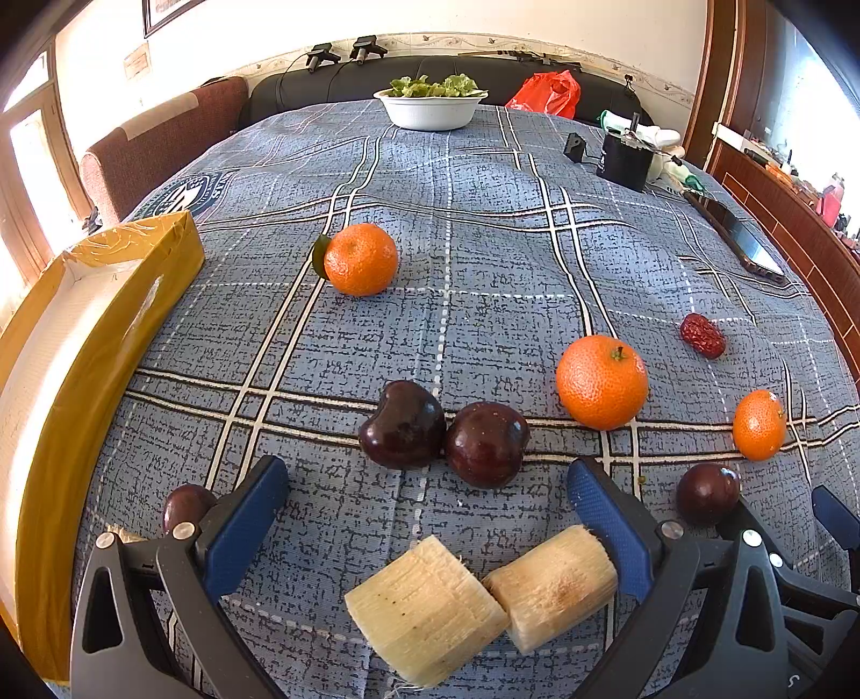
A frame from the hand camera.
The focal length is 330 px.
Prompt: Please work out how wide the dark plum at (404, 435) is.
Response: 24 mm

